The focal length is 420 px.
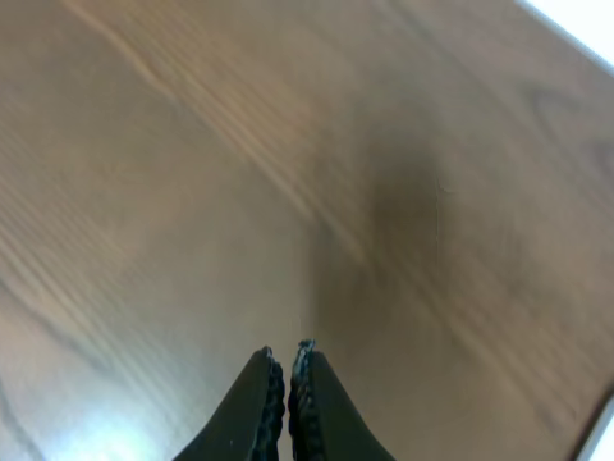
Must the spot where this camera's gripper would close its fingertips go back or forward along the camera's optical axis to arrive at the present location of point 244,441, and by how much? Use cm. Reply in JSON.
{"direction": "back", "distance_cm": 3.4}

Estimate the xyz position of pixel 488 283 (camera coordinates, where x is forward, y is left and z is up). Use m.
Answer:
(0.352, -0.150, -0.044)

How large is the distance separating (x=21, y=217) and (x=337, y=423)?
0.33 meters

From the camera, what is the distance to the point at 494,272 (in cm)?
35.5

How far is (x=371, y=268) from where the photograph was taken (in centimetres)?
33.9

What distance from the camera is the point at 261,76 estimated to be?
377 mm

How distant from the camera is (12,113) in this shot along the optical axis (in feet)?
1.08

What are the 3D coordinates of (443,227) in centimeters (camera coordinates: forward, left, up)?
(36.0, -11.6, 0.3)

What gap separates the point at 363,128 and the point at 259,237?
0.14m

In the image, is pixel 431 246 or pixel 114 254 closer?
pixel 114 254

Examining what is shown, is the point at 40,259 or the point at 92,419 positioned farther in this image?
the point at 40,259

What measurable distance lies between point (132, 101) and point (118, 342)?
7.85 inches

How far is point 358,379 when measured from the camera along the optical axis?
1.021 feet

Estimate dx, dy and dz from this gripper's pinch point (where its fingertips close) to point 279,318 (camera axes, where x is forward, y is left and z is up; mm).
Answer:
(220, 17, -33)

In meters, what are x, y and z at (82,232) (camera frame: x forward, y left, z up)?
(0.310, 0.172, -0.001)

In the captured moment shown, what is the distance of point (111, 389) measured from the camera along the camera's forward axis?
0.926ft

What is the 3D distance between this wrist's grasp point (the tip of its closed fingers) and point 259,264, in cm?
23.2

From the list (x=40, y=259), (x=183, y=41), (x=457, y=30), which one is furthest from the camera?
(x=457, y=30)

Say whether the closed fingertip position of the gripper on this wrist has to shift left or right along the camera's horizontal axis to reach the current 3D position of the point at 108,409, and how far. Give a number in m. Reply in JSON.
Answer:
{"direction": "left", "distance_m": 0.132}

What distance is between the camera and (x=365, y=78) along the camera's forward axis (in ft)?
1.29

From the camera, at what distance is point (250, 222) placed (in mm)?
334

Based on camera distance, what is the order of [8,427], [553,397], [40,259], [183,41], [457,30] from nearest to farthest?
1. [8,427]
2. [40,259]
3. [553,397]
4. [183,41]
5. [457,30]

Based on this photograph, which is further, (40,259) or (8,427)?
(40,259)

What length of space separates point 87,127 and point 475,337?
0.36 m

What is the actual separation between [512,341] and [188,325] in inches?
10.07

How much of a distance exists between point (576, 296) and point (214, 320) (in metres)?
0.30

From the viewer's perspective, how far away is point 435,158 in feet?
1.25
